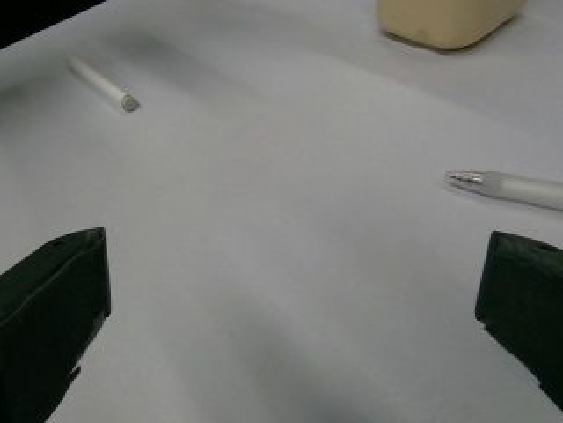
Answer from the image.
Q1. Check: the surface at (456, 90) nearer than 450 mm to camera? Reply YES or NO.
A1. YES.

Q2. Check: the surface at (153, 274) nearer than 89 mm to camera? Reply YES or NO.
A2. NO.

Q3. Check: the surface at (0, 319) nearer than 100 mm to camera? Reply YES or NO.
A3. YES.

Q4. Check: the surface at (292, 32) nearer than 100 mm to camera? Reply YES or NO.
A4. NO.

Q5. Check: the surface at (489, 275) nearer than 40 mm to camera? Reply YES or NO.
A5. NO.

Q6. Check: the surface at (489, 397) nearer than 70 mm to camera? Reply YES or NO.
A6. NO.

